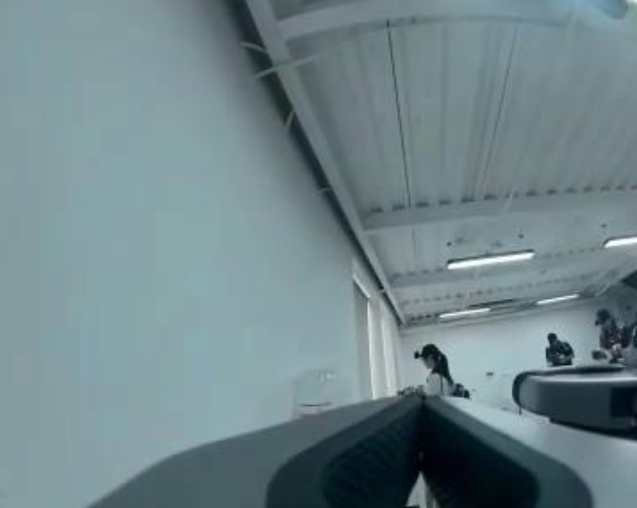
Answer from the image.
Query: 4 metres — is the point at column 450, row 157 closer than that to the camera?
Result: yes
Query: which is deeper the point at column 227, row 270 or the point at column 587, row 280
Result: The point at column 587, row 280 is further away.
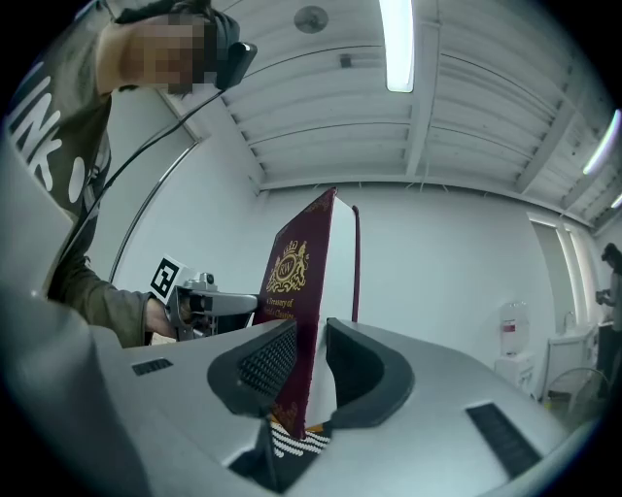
Query: 0.7 metres — is the point at column 334, row 181 closer than that to the camera?
Result: no
Query: which is deeper the point at column 293, row 182 or the point at column 368, row 152
Result: The point at column 293, row 182 is further away.
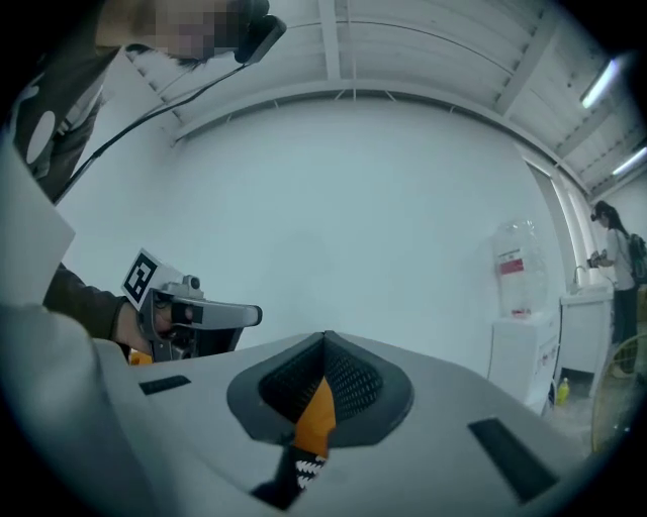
Query: 0.44 metres — is the point at column 277, row 158 closer than that to the camera?
Result: no
Query: which is deeper the point at column 234, row 273 or the point at column 229, row 174
Result: The point at column 229, row 174 is further away.
